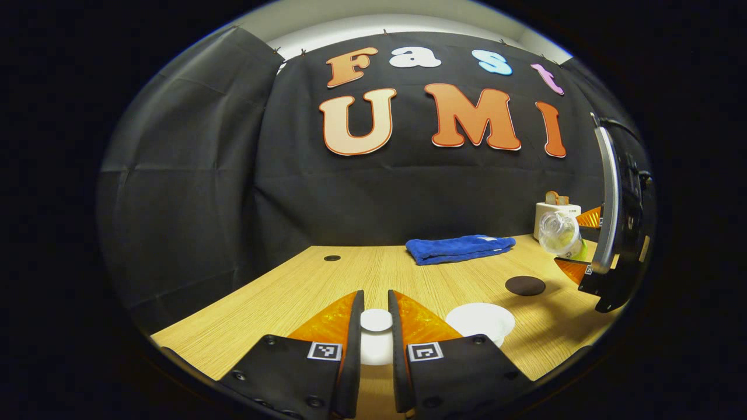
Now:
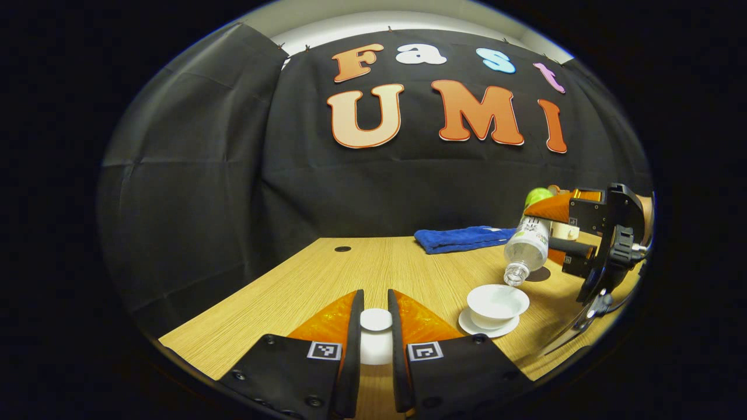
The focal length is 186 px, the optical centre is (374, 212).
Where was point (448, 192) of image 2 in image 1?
[441, 200]
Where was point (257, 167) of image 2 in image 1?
[250, 174]
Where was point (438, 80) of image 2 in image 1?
[432, 84]
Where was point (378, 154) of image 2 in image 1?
[369, 161]
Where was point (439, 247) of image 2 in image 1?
[430, 258]
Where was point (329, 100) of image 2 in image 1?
[321, 106]
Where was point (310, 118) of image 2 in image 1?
[303, 124]
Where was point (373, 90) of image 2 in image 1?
[365, 95]
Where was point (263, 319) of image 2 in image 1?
[244, 326]
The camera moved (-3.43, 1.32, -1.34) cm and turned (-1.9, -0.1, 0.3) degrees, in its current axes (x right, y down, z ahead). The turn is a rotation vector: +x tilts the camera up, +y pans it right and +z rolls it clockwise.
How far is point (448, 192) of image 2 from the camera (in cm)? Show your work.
In image 1: (441, 200)
Lens distortion: small
Without the rotation = (441, 200) rotated by (1.9, 0.1, -0.3) degrees = (441, 193)
Disparity in x = 441 - 448 = -7 px, too small to triangulate
Depth ≈ 67.5 cm
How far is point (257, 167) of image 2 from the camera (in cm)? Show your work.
In image 1: (250, 174)
Lens distortion: too large to triangulate
Depth ≈ 68.3 cm
